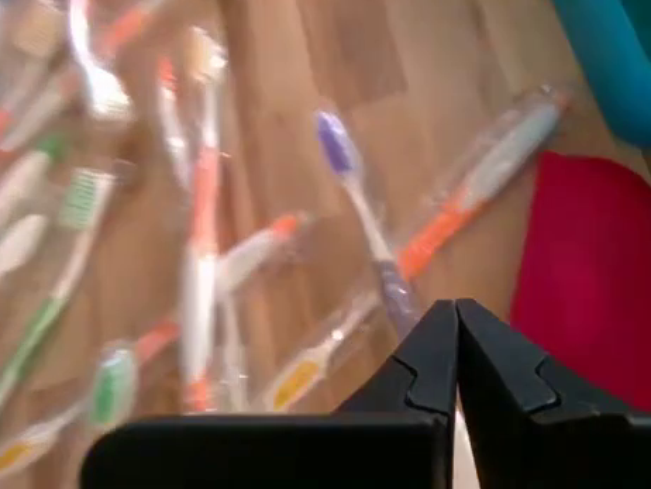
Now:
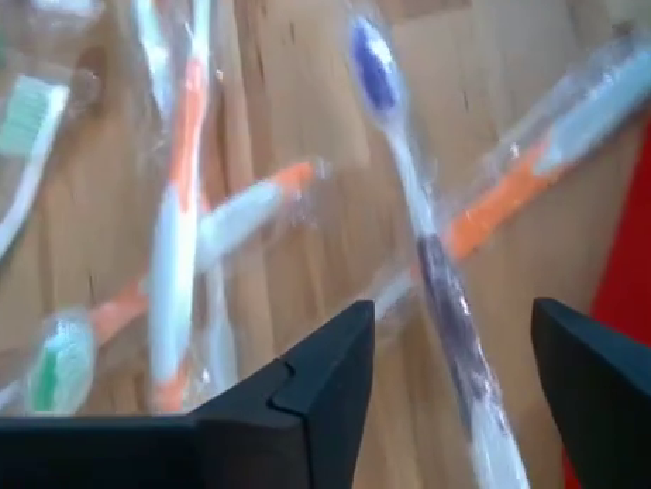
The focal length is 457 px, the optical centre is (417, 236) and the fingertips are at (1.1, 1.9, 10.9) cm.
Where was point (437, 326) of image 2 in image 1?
[397, 332]
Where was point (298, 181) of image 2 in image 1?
[286, 229]
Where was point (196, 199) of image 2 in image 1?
[211, 248]
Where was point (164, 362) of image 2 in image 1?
[192, 373]
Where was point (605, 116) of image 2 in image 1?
[508, 162]
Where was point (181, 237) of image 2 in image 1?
[201, 277]
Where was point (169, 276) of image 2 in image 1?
[194, 307]
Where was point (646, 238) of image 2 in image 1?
[543, 250]
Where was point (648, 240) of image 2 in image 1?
[544, 251]
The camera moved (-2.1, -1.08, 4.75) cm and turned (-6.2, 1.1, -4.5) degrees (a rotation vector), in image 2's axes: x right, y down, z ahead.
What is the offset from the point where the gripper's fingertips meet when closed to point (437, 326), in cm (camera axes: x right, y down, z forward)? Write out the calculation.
In image 1: (397, 332)
Lens distortion: small
Without the rotation = (397, 332) rotated by (6.2, -1.1, 4.5) degrees = (383, 279)
Parallax in x = 383 - 437 = -54 px
Pixels from centre = 383 - 417 = -34 px
Depth = (focal length * move right - pixels from centre * move ahead) / parallax = (457 * (-2.1) - (-34) * 4.75) / (-54) = (-959.7 - (-161.5)) / (-54) = -798.2 / (-54) = 14.8 cm
Right of the camera = (x - centre x) * depth / focal length = (437 - 417) * 14.8 / 457 = 0.6 cm
Down from the camera = (y - centre y) * depth / focal length = (326 - 236) * 14.8 / 457 = 2.9 cm
Offset = (right, down, depth) - fingertips = (0.6, 2.9, 14.8) - (1.1, 1.9, 10.9) = (-0.5, 1.0, 3.9) cm
Between the fingers? no
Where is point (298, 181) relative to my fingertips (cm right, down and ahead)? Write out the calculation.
In image 1: (286, 229)
Lens distortion: small
Without the rotation = (286, 229) rotated by (6.2, -1.1, 4.5) degrees = (278, 168)
Parallax in x = 278 - 298 = -20 px
Pixels from centre = 278 - 417 = -139 px
Depth = (focal length * move right - pixels from centre * move ahead) / parallax = (457 * (-2.1) - (-139) * 4.75) / (-20) = (-959.7 - (-660.25)) / (-20) = -299.45 / (-20) = 15.0 cm
Right of the camera = (x - centre x) * depth / focal length = (298 - 417) * 15.0 / 457 = -3.9 cm
Down from the camera = (y - centre y) * depth / focal length = (181 - 236) * 15.0 / 457 = -1.8 cm
Offset = (right, down, depth) - fingertips = (-3.9, -1.8, 15.0) - (1.1, 1.9, 10.9) = (-5.0, -3.7, 4.1) cm
Between the fingers? no
